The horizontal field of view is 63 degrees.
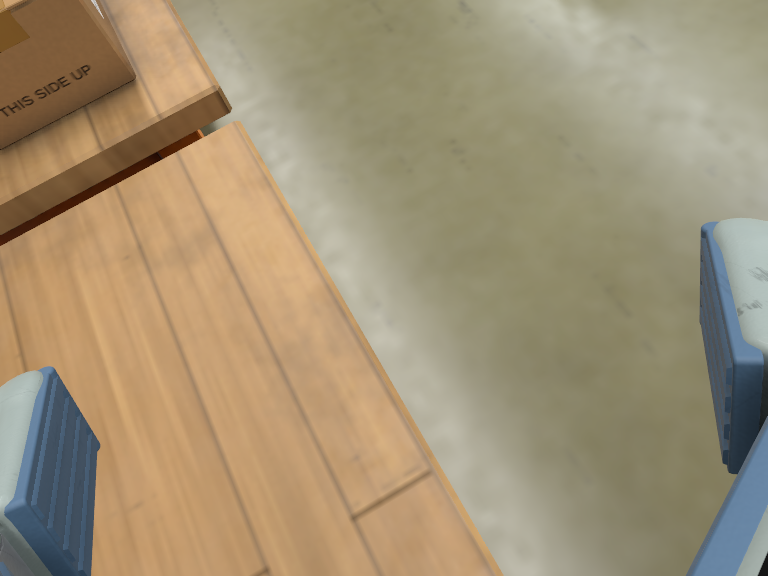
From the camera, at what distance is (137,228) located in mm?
556

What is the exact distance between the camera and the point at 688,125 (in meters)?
1.52

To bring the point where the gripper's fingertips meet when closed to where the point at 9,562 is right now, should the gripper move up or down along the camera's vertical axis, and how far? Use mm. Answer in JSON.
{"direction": "down", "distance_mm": 28}

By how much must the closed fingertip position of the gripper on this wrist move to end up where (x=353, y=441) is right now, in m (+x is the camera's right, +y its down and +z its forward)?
(-0.019, 0.095, 0.307)

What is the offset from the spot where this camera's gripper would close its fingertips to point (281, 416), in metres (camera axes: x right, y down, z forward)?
(-0.072, 0.082, 0.325)

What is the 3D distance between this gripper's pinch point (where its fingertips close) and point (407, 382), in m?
1.24

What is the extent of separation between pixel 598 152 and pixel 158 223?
1248 millimetres

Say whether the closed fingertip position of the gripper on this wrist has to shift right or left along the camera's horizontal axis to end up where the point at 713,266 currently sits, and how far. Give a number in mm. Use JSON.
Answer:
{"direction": "right", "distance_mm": 56}

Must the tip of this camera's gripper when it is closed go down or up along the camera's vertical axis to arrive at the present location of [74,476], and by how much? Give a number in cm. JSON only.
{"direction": "down", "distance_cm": 2.3}

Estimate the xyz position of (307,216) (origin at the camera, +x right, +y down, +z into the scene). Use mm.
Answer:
(-196, -184, 1602)

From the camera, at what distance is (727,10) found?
65.39 inches

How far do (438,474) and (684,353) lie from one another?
3.398 ft

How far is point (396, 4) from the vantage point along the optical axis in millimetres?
1906

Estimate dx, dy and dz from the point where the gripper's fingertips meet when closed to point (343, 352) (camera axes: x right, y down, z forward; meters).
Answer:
(-0.028, 0.037, 0.339)

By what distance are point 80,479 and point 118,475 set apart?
1.239 feet

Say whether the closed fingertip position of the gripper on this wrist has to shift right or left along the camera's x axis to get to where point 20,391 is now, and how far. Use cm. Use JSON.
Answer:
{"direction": "left", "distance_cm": 6.7}

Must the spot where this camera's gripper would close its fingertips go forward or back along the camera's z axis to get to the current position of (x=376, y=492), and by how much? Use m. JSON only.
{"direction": "forward", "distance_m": 0.288}

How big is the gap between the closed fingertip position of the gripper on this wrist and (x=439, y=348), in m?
1.26

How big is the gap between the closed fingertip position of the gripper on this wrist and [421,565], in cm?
31.0

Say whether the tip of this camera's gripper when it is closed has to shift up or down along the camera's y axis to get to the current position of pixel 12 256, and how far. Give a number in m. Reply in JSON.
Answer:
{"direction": "up", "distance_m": 0.040}
